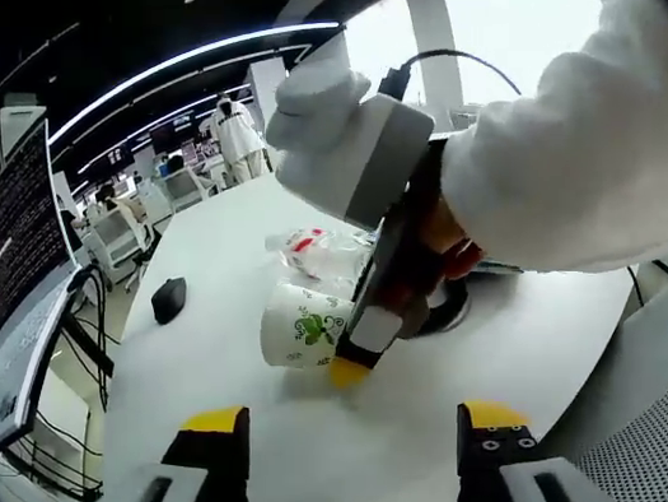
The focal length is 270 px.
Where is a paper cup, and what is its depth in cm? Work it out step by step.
Position in the image: (302, 320)
Edge pixels: (292, 366), (313, 290)
Apparent size = sqrt((313 - 292)**2 + (366 - 290)**2) = 79 px
Physical size ~ 6.2 cm
Distance from the camera = focal length * physical size / apparent size = 270 * 6.2 / 79 = 21.2 cm
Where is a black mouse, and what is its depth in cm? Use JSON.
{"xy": [169, 298], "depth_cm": 33.8}
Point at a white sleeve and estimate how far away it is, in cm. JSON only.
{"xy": [537, 205], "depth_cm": 7.7}
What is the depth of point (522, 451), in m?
0.062
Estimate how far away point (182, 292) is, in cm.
36.6
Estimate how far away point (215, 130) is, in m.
2.125
